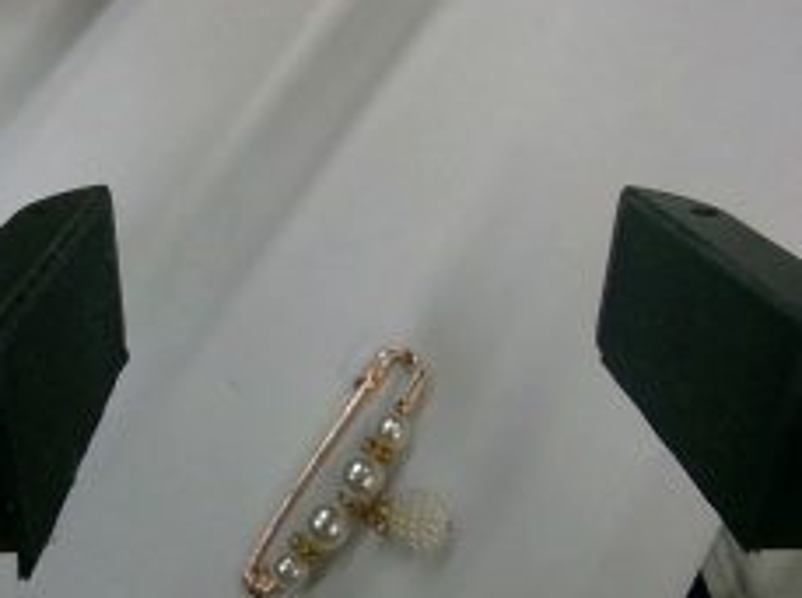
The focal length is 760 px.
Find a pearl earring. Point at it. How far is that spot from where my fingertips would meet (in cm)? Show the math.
Where the fingertips would meet: at (380, 313), depth ≈ 11.2 cm
Pearl earring: at (408, 515), depth ≈ 15.1 cm
Ahead = object depth − fingertip depth = 15.1 − 11.2 = 3.9 cm
Right of the fingertips ≈ 0.9 cm
Down from the fingertips ≈ 4.3 cm
Total distance = √(ahead² + right² + down²) = √(3.9² + 0.9² + 4.3²) = 5.9 cm
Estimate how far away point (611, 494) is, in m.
0.150
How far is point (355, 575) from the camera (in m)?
0.149
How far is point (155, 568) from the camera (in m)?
0.152
